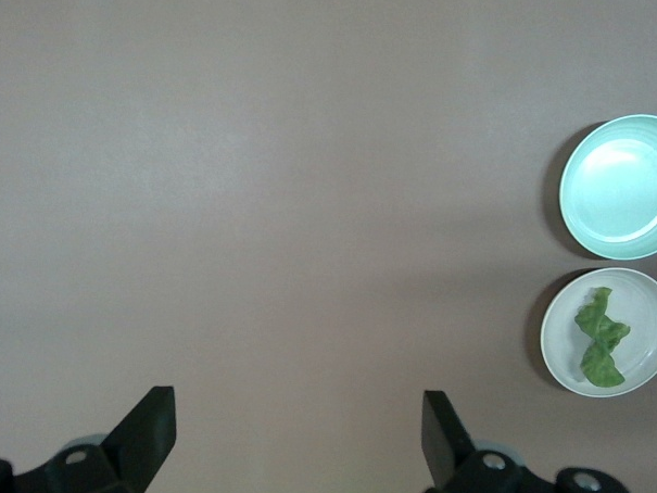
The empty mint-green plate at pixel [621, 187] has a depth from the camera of 59.4 cm.
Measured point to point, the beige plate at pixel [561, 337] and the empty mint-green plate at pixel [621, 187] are 23.2 cm apart.
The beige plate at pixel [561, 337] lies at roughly 62.8 cm from the camera.
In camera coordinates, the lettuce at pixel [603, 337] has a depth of 60.6 cm.
